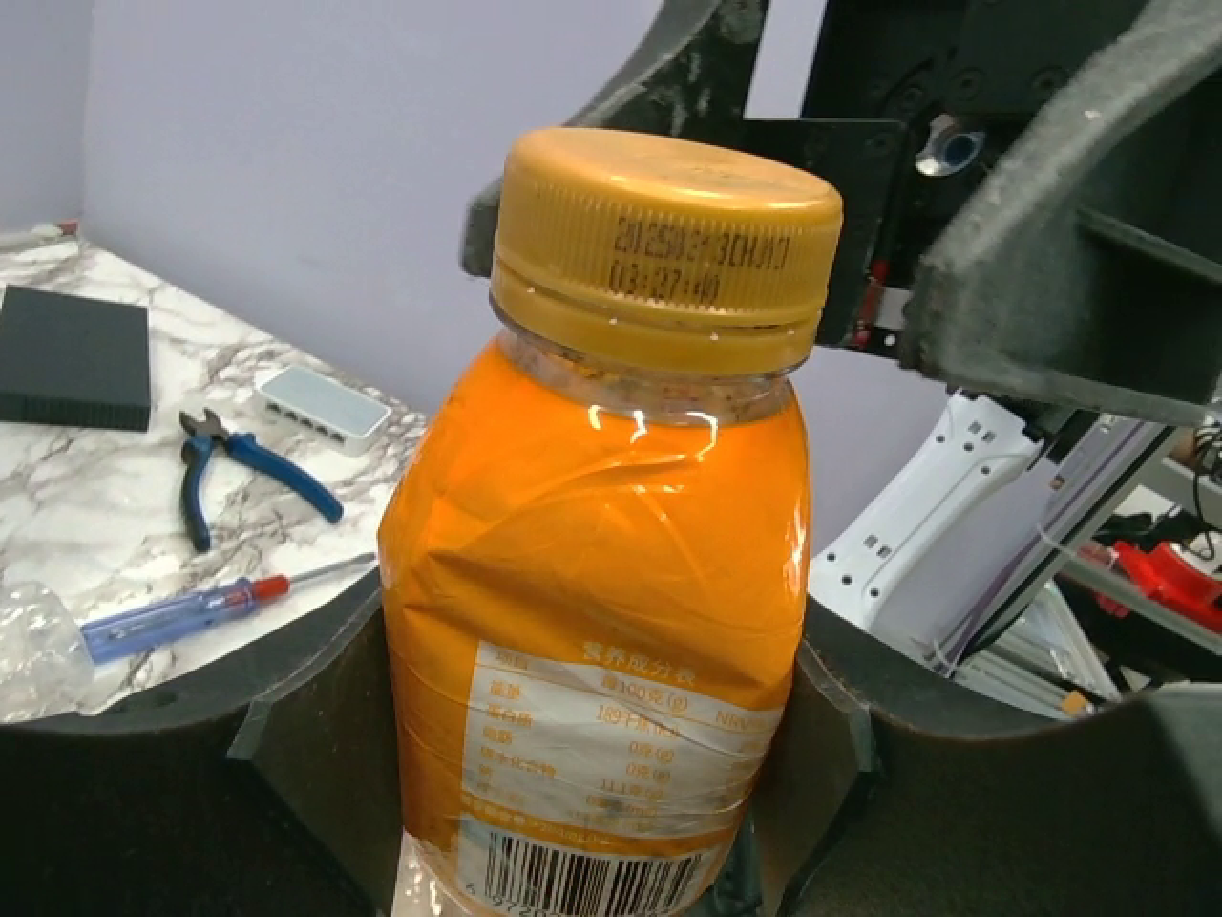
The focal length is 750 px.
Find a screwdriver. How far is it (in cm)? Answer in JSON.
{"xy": [121, 635], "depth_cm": 41.5}
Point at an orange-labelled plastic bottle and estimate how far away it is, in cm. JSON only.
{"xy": [592, 539], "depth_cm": 8.0}
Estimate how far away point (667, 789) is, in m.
0.092
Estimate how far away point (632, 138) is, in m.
0.096
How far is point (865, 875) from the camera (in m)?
0.069
